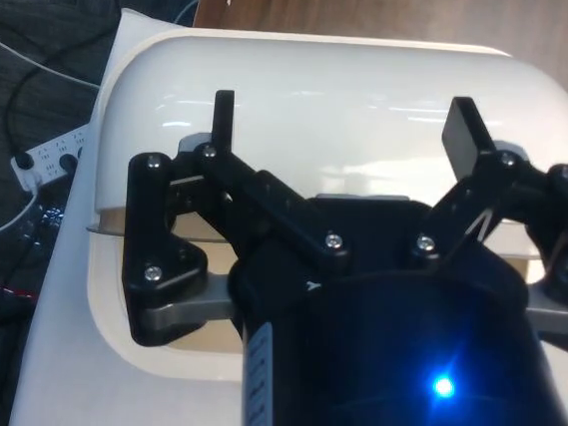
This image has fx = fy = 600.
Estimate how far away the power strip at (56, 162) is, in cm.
132.6
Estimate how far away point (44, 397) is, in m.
0.58
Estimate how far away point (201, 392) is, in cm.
58.4
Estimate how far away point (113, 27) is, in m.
1.43
